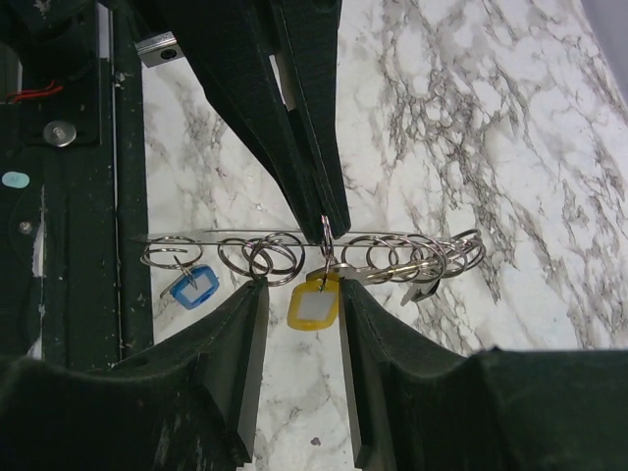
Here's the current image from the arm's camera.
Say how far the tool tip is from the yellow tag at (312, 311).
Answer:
My estimate: 1.8 centimeters.
